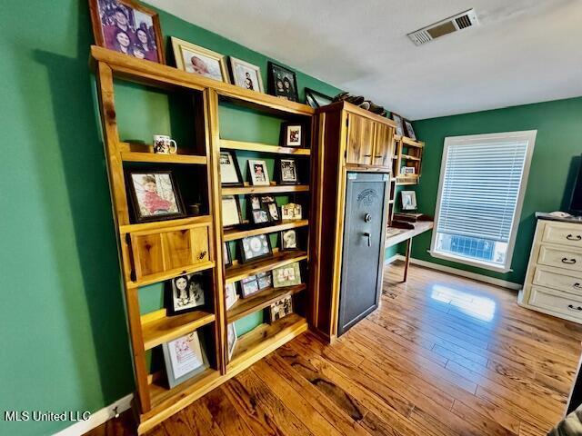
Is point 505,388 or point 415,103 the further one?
point 415,103

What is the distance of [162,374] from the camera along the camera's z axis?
153cm

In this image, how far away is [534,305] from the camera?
2.56m

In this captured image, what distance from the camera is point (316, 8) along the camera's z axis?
1238 millimetres

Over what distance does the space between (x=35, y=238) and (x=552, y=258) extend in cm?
427

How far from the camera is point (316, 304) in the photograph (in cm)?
207

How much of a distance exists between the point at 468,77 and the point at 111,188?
290cm

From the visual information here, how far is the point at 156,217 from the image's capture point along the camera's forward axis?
1.19 metres

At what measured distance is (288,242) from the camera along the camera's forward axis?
205 cm

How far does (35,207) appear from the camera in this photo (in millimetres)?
1066

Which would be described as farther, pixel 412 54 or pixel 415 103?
pixel 415 103

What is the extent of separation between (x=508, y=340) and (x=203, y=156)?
3.03 meters

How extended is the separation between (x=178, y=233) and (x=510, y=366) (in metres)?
2.66

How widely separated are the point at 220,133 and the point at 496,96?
10.0 feet

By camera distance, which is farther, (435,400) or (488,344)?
(488,344)

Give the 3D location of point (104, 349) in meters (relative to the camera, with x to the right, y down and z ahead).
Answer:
(-1.10, 0.77, 1.33)

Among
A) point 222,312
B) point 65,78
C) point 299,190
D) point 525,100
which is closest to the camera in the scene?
point 65,78

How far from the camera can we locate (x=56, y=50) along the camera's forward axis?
1045mm

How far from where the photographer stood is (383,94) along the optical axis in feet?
8.39

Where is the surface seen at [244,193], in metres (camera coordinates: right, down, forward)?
(-0.33, -0.17, 1.61)

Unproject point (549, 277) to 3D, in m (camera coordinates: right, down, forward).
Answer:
(2.82, 0.65, 2.46)

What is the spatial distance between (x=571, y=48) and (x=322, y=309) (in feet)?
8.64

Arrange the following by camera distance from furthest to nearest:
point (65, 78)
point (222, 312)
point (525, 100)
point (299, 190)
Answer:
point (525, 100) → point (299, 190) → point (222, 312) → point (65, 78)
